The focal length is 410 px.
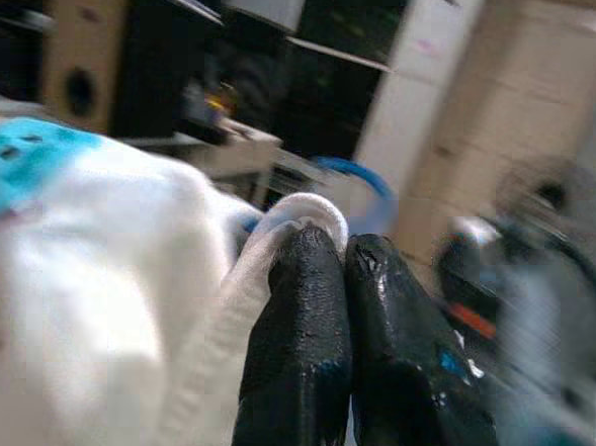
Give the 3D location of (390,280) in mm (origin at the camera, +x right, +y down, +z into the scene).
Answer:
(16, 10, 72)

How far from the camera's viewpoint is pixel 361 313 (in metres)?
0.067

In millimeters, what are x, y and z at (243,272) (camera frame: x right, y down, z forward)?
(-13, 12, 97)

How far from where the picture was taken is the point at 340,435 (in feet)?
0.201

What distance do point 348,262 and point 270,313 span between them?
2.3cm

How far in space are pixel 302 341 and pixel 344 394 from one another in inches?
0.40

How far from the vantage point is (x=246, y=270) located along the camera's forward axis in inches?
3.84

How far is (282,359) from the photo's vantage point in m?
0.058

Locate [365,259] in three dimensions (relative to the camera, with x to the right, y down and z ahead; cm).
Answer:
(1.3, 0.7, 7.9)

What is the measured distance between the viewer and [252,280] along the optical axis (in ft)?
0.317

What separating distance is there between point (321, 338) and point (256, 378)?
0.011m

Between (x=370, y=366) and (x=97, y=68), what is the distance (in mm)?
996

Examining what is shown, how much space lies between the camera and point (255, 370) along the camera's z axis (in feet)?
0.199

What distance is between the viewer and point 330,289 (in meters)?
0.069

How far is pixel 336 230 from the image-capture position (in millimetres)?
92

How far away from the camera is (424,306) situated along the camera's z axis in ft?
0.223
